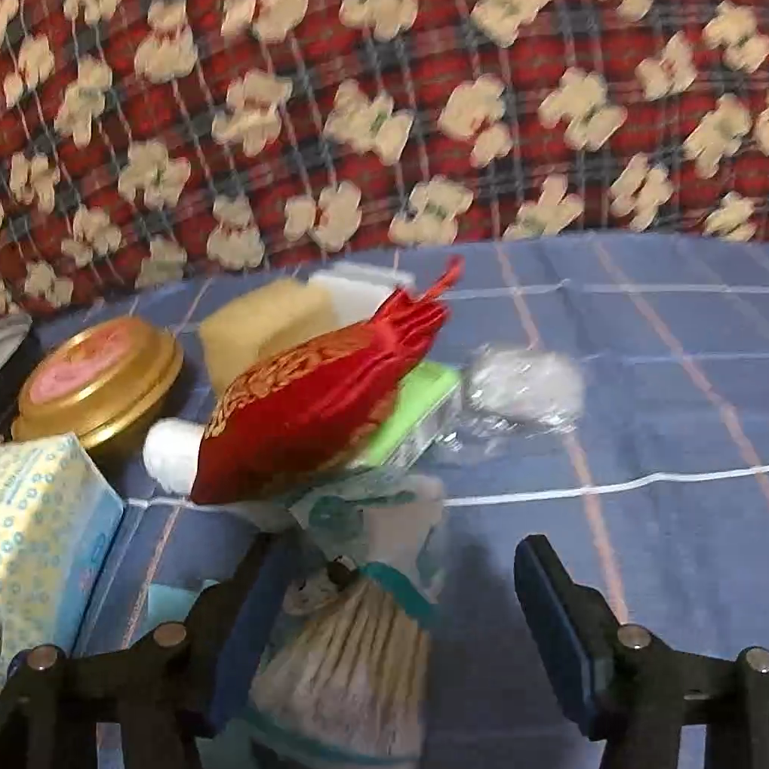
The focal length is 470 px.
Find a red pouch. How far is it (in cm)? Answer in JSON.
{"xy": [299, 412], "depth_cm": 12.4}
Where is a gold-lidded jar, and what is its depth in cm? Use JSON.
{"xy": [101, 389], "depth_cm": 20.3}
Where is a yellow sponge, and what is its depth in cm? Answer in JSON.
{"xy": [281, 313], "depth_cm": 21.6}
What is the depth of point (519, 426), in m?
0.212
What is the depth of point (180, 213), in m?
0.374
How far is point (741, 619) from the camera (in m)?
0.121
